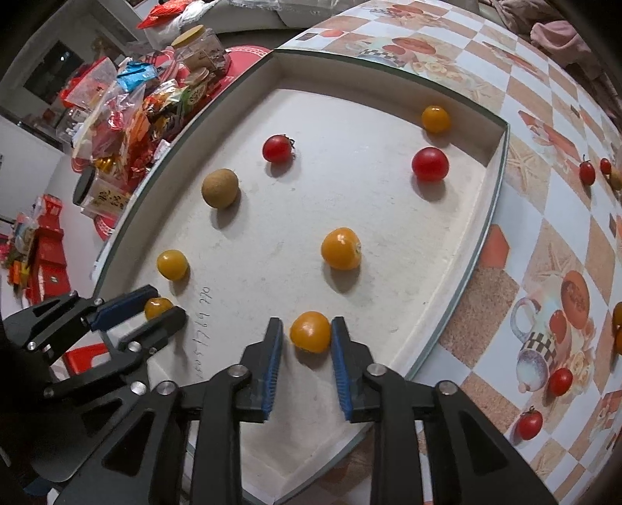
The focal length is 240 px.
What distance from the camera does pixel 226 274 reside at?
0.15 meters

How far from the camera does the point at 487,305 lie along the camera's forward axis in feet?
0.38

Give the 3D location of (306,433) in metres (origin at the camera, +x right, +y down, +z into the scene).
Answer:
(0.001, 0.102, 0.119)

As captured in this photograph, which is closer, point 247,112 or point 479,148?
point 479,148

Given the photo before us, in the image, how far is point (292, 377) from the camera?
0.419 ft

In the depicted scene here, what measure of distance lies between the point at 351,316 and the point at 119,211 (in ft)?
1.87

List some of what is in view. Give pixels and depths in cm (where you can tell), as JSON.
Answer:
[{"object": "brown longan", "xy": [220, 188], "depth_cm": 14.0}, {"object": "tile-patterned bench", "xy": [544, 241]}, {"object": "shallow white tray", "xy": [494, 186], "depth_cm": 9.8}]

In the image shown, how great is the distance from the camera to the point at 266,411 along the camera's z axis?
2.49 inches

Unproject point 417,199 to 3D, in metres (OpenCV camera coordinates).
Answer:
(0.070, -0.041, 0.133)

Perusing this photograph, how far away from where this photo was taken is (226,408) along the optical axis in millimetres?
56

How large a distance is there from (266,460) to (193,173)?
0.23 meters

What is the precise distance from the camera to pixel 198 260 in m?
0.16

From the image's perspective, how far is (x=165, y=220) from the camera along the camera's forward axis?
0.574 feet

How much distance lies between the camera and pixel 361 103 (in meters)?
0.16

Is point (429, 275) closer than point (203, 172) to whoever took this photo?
Yes

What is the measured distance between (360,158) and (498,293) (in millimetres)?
127

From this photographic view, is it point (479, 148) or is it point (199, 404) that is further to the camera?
point (479, 148)

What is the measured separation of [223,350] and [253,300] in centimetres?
3.9
